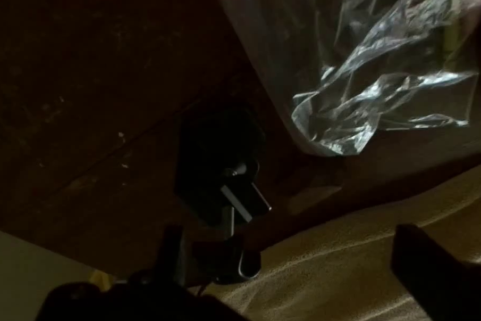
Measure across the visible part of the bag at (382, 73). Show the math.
Real span ≈ 13.3 cm
Opposite edges: (257, 73), (478, 73)
Span in pixels = 478 - 257 = 221 px
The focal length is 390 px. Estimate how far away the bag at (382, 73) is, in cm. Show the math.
Depth = focal length * real span / span in pixels = 390 * 13.3 / 221 = 23.5 cm
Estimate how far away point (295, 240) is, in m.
0.418
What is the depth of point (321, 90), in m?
0.229
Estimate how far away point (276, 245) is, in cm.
43.2
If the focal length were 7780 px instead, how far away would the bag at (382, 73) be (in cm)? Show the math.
Depth = focal length * real span / span in pixels = 7780 * 13.3 / 221 = 468.2 cm
